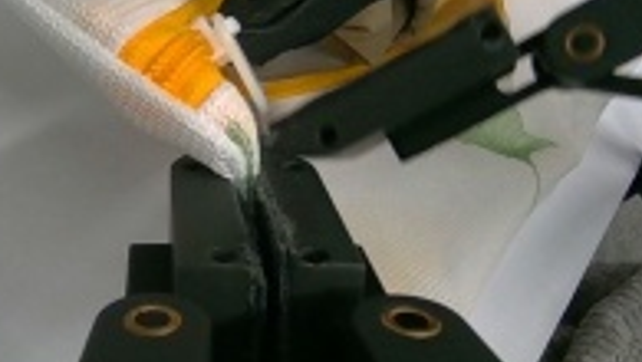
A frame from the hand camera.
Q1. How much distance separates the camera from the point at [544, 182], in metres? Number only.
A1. 0.279

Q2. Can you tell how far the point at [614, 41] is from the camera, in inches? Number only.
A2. 4.8

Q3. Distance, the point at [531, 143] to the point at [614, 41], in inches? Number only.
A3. 6.4

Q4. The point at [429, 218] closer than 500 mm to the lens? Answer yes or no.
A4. yes

